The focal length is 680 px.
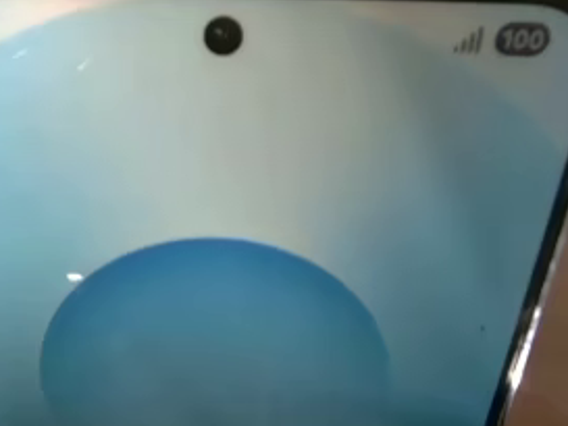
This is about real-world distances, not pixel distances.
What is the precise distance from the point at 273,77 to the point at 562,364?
16.2cm

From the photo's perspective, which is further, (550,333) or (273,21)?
(550,333)

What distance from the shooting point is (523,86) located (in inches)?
2.59

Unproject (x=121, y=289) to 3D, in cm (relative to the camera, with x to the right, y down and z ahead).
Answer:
(-1.7, 0.8, 7.1)

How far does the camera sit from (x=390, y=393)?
79mm

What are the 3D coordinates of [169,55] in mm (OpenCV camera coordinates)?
(-11, -14, 62)

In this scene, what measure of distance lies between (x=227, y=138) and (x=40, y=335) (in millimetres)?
30

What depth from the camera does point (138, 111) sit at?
6.3 cm

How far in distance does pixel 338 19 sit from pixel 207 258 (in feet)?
0.088

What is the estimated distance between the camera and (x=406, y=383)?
78mm

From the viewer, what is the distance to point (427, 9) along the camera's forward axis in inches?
2.46

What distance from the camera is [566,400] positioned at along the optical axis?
200mm

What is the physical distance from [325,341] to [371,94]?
0.028 metres

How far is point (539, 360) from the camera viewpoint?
19.2 centimetres

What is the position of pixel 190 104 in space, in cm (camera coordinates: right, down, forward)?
(-0.9, -1.0, 6.4)

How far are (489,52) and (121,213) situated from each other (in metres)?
0.038

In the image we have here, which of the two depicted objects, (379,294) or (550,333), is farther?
(550,333)

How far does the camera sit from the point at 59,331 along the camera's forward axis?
0.235 feet

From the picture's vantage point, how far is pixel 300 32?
0.062 metres
